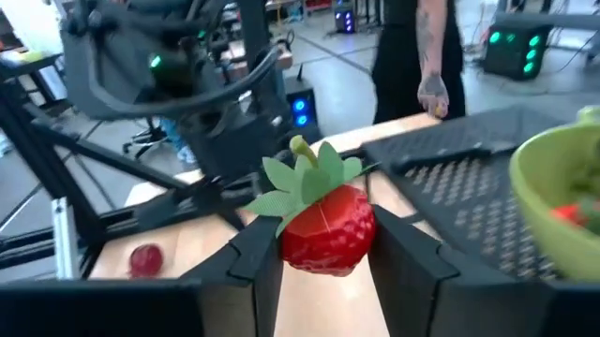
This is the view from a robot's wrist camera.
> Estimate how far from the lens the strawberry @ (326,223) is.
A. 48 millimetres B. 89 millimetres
B.
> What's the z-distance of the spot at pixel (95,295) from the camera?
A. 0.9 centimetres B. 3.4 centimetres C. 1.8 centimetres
B.
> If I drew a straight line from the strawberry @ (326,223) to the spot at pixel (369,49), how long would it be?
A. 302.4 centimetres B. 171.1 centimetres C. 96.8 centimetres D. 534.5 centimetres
D.
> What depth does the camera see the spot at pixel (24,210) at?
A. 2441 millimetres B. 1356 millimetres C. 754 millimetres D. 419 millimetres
A.
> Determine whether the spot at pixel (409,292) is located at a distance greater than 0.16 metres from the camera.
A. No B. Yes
A.
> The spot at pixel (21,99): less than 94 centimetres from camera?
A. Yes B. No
A.
